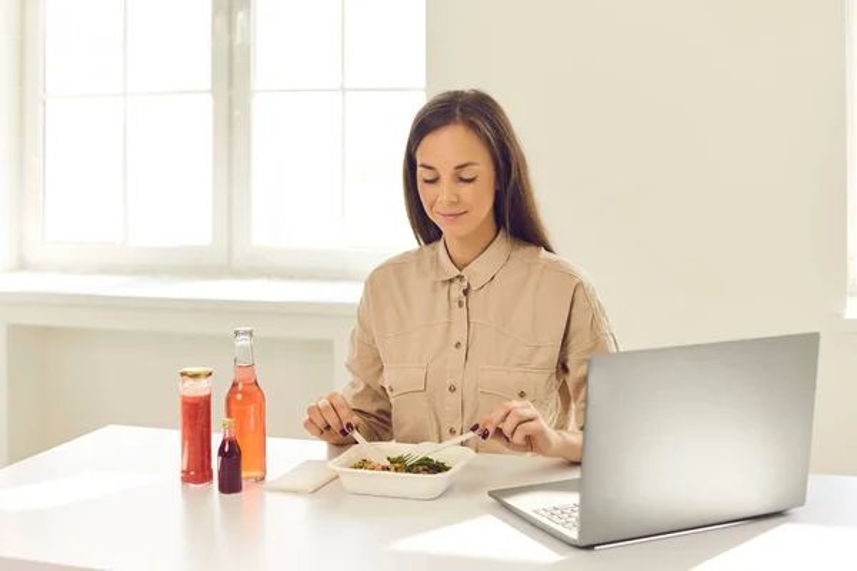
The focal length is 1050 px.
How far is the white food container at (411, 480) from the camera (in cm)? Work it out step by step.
Opposite edges: (328, 464), (468, 463)
Physical span ≈ 20.8 cm
Apparent span = √((468 − 328)² + (464 − 463)²) = 140 px
Distance from the camera = focal length × physical span / apparent span = 1050 × 20.8 / 140 = 156.0 cm
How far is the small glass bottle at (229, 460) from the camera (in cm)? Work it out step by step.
Opposite edges: (229, 418), (229, 494)
Physical span ≈ 11.3 cm
Apparent span = 494 − 418 = 76 px
Distance from the camera = focal length × physical span / apparent span = 1050 × 11.3 / 76 = 156.1 cm
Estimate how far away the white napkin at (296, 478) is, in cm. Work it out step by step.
Opposite edges: (271, 490), (326, 460)
Physical span ≈ 9.8 cm
Apparent span = √((326 − 271)² + (490 − 460)²) = 63 px
Distance from the camera = focal length × physical span / apparent span = 1050 × 9.8 / 63 = 163.3 cm
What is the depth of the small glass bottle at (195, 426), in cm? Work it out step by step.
Opposite edges: (195, 367), (195, 484)
Physical span ≈ 17.9 cm
Apparent span = 484 − 367 = 117 px
Distance from the camera = focal length × physical span / apparent span = 1050 × 17.9 / 117 = 160.6 cm
